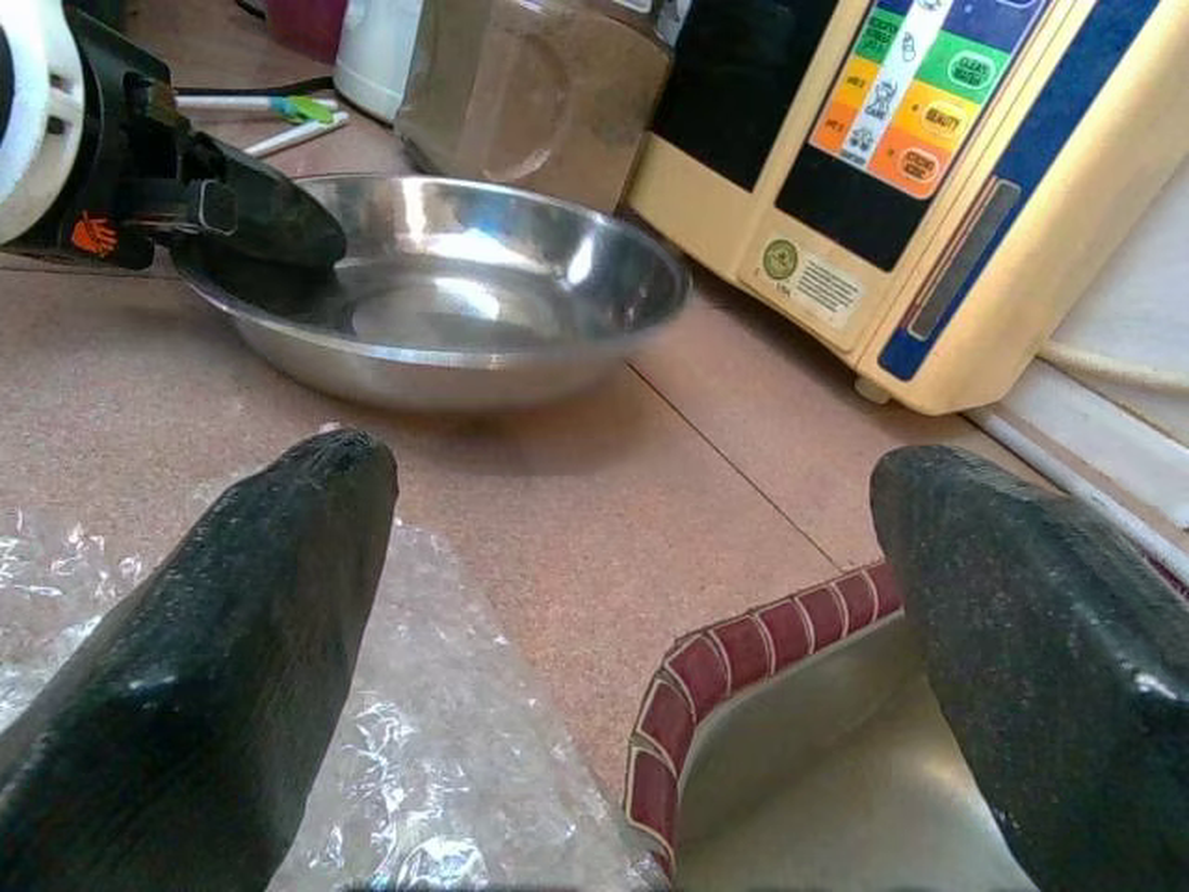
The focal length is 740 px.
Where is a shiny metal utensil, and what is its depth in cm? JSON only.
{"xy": [472, 298], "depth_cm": 29.0}
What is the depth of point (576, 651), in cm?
17.6
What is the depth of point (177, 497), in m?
0.173
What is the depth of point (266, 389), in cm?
21.8
